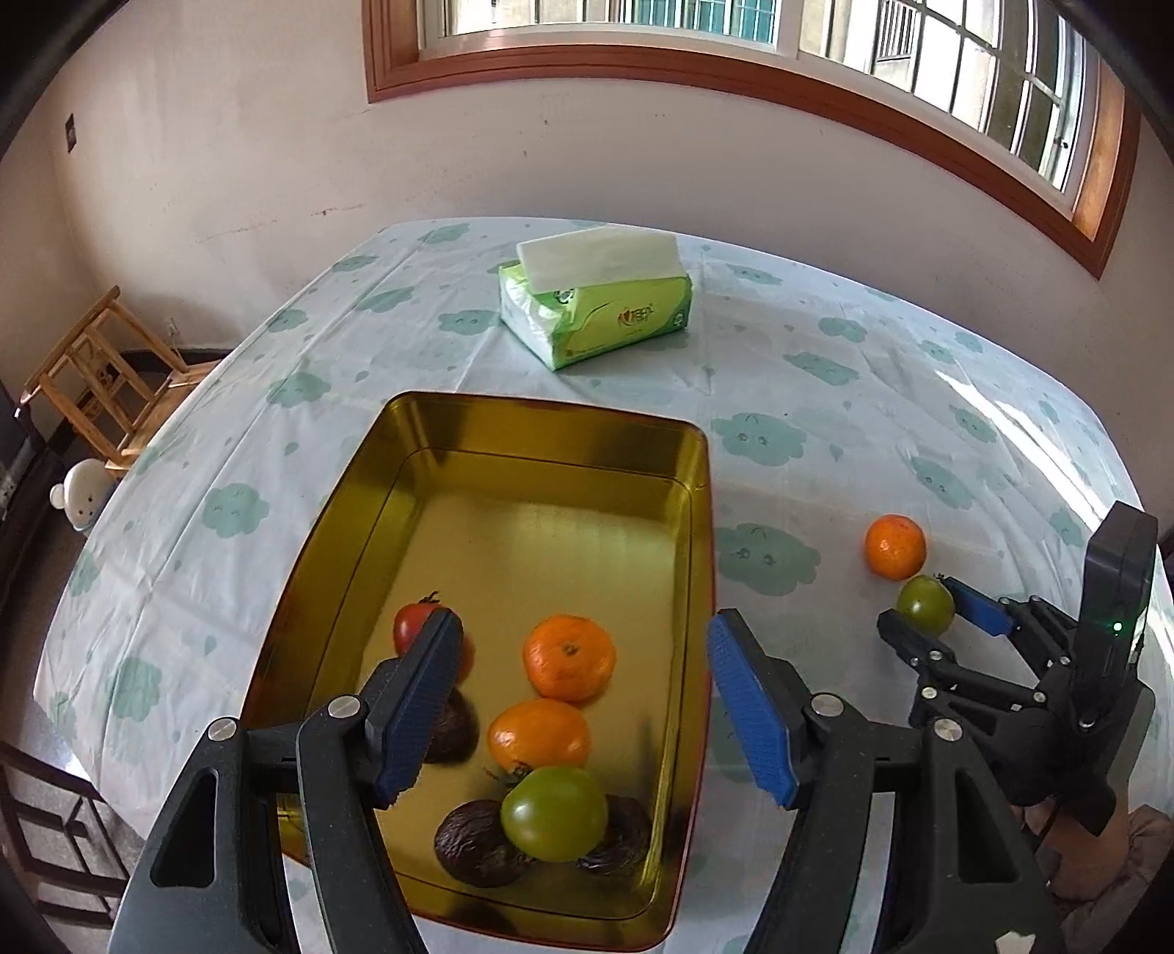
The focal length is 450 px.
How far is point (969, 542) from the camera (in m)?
0.241
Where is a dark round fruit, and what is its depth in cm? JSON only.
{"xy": [621, 849], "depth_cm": 12.8}
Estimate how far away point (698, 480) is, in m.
0.226
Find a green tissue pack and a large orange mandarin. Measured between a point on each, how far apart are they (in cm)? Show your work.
Green tissue pack: at (572, 323), depth: about 30.0 cm
Large orange mandarin: at (569, 654), depth: about 17.3 cm
Difference in the image plane: about 18.5 cm
Depth difference = 30.0 - 17.3 = 12.7 cm
Straight-line distance = sqrt(difference in the image plane^2 + depth difference^2) = sqrt(18.5^2 + 12.7^2) = 22.4 cm
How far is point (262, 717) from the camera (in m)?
0.138
